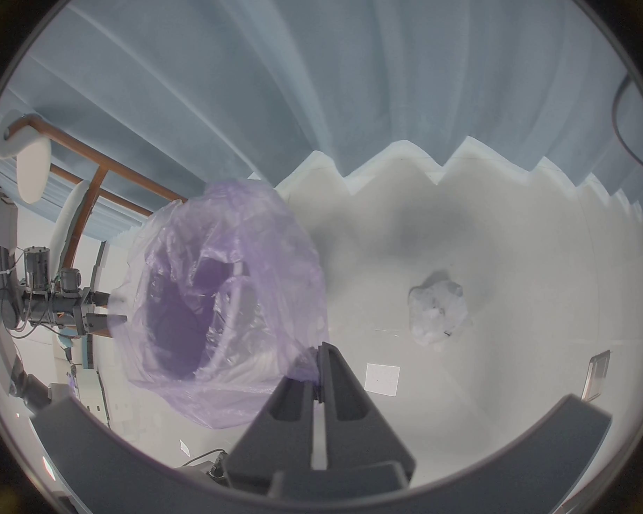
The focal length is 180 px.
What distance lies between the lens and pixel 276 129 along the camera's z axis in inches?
12.92

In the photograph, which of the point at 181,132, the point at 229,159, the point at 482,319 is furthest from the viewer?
the point at 229,159

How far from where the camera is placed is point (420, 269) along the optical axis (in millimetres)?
307

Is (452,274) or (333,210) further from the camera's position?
(333,210)

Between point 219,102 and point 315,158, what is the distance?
0.895 feet

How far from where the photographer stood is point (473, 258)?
0.891 ft

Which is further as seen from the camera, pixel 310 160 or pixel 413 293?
pixel 310 160

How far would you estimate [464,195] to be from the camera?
0.31 m

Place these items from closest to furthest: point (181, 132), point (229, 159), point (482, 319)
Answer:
point (482, 319) → point (181, 132) → point (229, 159)

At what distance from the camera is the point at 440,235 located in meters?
0.31

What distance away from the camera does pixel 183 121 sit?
0.917 feet

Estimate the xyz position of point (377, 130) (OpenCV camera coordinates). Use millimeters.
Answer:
(113, -255, 310)

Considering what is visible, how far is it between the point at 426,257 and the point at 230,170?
1.751ft

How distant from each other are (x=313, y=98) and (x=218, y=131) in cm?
19.0

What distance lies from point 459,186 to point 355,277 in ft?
0.99

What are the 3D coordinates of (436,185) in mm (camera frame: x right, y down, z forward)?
(250, -155, 335)

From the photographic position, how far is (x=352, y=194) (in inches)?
15.89

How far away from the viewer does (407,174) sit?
36.6 cm

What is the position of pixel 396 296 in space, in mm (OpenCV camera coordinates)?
(136, 71, 310)

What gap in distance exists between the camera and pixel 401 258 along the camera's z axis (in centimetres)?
32.6

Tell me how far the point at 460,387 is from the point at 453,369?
0.04 meters

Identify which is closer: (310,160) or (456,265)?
(456,265)

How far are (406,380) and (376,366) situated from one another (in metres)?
0.06
